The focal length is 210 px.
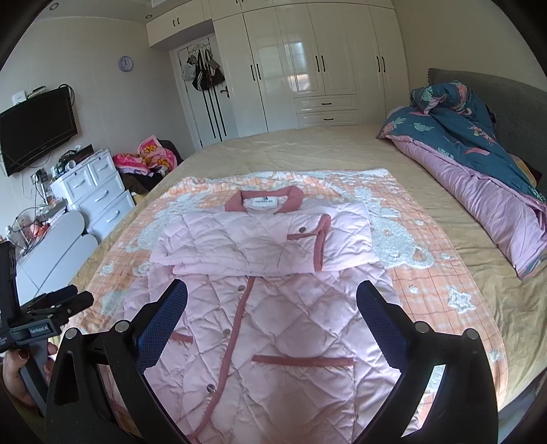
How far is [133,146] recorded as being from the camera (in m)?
1.918

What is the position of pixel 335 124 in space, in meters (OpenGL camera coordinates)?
(0.819, 1.284, -2.396)

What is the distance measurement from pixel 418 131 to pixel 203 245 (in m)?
1.041

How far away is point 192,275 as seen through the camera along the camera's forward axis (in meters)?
0.425

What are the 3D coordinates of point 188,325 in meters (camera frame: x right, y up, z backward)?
(-0.146, -0.177, -0.314)

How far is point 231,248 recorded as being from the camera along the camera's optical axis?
409 mm

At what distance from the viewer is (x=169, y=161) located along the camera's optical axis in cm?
208.0

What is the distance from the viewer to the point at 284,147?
3.978 ft

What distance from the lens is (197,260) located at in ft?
1.326

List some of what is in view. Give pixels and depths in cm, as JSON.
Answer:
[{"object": "white wardrobe", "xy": [325, 61], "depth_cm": 192.0}, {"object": "chest", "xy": [260, 243], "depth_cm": 41.4}]

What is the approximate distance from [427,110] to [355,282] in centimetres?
118.8

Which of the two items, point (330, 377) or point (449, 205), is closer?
point (330, 377)

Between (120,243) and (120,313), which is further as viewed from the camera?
(120,243)

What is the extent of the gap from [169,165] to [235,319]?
2.244 meters

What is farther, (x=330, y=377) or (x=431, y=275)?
(x=431, y=275)

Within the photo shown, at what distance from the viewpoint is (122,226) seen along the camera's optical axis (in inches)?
28.94

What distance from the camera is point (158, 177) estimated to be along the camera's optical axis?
175.8 cm

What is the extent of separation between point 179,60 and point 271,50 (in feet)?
5.374
